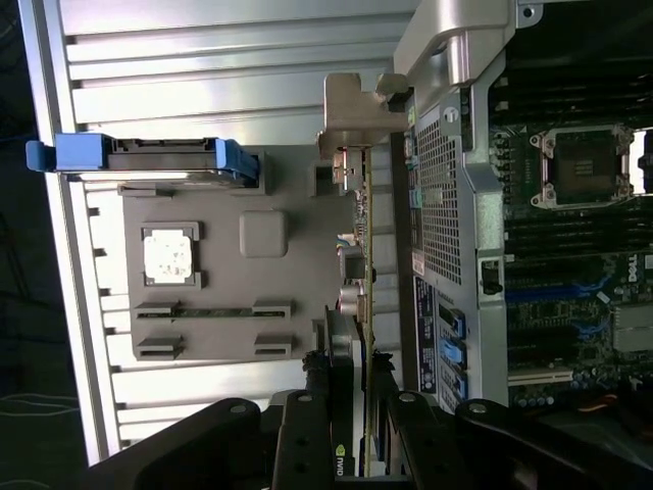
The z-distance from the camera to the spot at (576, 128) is 0.368 m.
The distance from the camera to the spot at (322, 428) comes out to 0.092 m.
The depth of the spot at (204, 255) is 0.386 m.
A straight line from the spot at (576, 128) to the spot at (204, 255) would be 0.369 m long.
